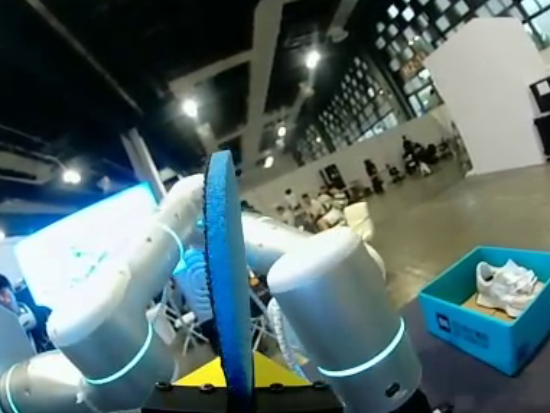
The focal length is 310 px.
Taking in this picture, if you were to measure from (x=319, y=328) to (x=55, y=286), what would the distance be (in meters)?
1.882

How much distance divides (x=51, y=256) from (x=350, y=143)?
7009mm

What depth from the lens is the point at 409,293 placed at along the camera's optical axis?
8.849ft

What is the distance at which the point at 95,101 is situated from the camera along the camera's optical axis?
188.35 inches

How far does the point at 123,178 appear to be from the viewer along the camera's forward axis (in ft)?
20.584

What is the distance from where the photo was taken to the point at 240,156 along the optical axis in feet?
23.603

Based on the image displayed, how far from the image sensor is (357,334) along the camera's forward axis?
0.232 meters

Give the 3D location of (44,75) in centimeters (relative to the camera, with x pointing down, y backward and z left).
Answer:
(-236.1, -365.5, 373.1)

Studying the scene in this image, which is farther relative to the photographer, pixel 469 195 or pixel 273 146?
pixel 273 146

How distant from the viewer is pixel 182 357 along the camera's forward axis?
141.28 inches

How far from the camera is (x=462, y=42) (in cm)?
438.0

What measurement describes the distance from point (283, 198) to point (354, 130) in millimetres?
2547

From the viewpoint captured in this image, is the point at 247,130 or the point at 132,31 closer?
the point at 132,31

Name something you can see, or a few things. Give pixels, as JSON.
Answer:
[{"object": "insole", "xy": [227, 321]}]

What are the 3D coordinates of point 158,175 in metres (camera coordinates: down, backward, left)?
(-0.727, -6.329, 2.548)

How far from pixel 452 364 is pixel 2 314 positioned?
3.257ft

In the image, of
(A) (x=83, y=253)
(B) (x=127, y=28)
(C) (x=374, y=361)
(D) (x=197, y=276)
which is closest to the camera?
(C) (x=374, y=361)

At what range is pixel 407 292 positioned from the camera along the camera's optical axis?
2.728 metres
